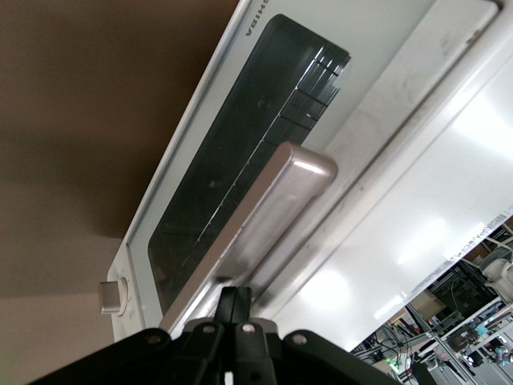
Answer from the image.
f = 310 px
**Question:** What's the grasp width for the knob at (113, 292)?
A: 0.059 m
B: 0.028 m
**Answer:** B

